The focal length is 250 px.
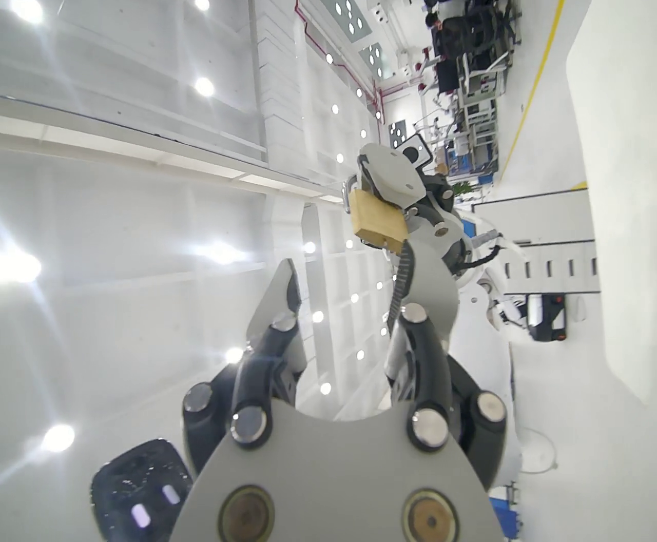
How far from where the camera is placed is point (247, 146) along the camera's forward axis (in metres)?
4.384

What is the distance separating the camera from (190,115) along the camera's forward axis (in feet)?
12.175

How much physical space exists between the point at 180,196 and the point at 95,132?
121.1 cm

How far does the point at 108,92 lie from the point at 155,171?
3.829ft

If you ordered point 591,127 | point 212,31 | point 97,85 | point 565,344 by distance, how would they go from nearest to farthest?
point 591,127, point 565,344, point 97,85, point 212,31

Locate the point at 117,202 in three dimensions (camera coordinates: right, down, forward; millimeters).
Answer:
(-2706, -654, 2918)

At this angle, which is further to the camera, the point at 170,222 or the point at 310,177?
the point at 310,177

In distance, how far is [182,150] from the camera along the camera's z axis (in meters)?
3.047

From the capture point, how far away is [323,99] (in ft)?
18.922

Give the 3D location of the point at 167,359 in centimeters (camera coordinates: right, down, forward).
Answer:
(-223.9, 142.5, 317.7)

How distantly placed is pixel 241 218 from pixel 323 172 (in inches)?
85.82

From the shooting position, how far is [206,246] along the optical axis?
3695mm

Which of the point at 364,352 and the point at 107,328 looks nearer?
the point at 107,328

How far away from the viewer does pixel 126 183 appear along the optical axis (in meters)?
2.991

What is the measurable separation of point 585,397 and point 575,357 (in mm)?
387

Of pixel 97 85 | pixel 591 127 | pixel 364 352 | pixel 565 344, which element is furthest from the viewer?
pixel 364 352

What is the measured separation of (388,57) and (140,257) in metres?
7.304

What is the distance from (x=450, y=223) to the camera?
216 millimetres

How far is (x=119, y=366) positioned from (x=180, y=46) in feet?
15.488

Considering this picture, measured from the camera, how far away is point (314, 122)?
5283 millimetres

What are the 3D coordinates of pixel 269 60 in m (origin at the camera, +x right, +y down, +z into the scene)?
(-1.165, -3.626, 4.423)

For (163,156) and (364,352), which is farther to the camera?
(364,352)

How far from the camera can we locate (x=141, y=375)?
291.8 centimetres
